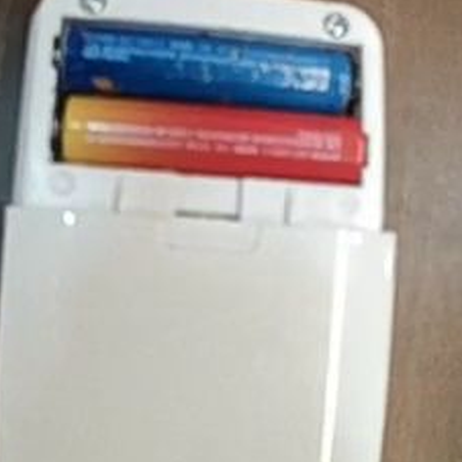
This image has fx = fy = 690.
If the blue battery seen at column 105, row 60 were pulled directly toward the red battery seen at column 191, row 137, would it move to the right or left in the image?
right
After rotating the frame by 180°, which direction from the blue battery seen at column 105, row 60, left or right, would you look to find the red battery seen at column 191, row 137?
left
